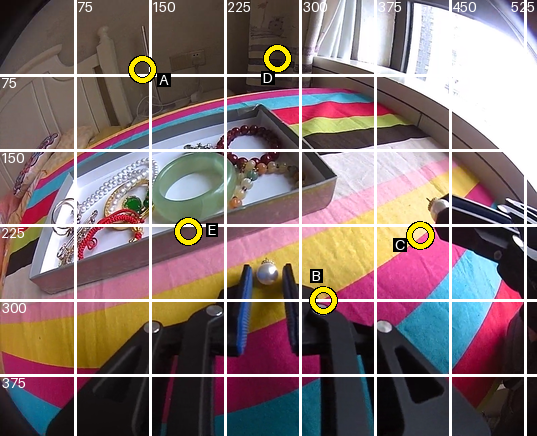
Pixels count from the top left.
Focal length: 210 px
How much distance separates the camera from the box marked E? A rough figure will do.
About 12 cm.
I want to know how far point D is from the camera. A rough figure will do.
About 61 cm.
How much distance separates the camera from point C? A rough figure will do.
About 15 cm.
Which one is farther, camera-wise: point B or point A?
Point A.
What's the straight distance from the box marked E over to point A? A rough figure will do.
About 106 cm.
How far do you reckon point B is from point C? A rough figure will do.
About 11 cm.
